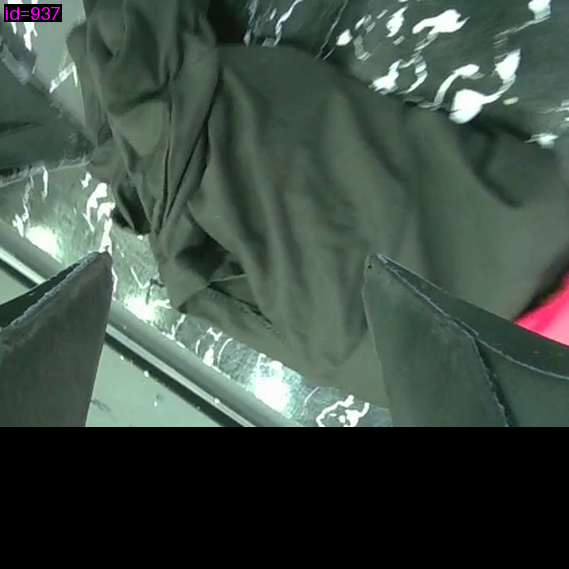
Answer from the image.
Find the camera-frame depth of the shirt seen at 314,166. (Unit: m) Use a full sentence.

From the viewpoint of this photo, the shirt seen at 314,166 is 0.274m away.

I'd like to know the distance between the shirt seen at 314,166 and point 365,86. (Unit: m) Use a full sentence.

The vector from the shirt seen at 314,166 to point 365,86 has a length of 0.067m.

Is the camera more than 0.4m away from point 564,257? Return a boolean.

False

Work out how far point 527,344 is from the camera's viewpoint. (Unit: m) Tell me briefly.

The distance from the camera to point 527,344 is 0.086m.

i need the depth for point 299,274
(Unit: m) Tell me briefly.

Measured from the camera, point 299,274 is 0.275m away.

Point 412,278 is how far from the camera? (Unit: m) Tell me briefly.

Measured from the camera, point 412,278 is 0.123m away.

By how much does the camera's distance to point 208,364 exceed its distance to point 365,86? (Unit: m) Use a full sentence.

From the camera, point 208,364 is more distant than point 365,86 by 0.097m.

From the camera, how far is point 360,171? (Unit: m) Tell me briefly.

Measured from the camera, point 360,171 is 0.274m away.

